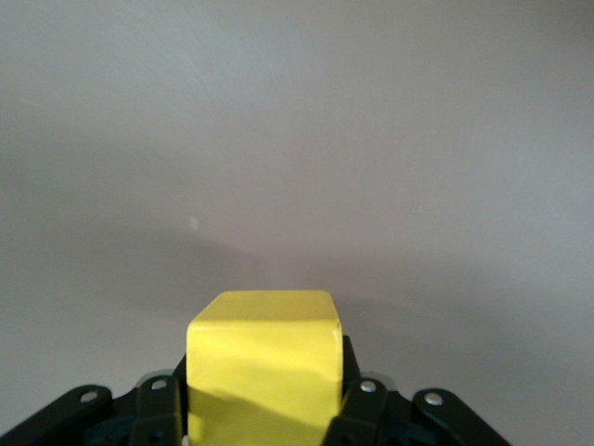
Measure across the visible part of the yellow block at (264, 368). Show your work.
True span ≈ 4.9 cm
Edge pixels: (187, 368), (342, 368)
Span in pixels = 342 - 187 = 155 px
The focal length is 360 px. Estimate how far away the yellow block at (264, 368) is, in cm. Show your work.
Depth = focal length · true span / span in pixels = 360 · 4.9 / 155 = 11.4 cm
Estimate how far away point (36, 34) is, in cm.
22.3
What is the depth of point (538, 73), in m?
0.205
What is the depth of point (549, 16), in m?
0.200
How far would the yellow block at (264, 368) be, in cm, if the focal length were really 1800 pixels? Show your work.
Depth = focal length · true span / span in pixels = 1800 · 4.9 / 155 = 56.9 cm
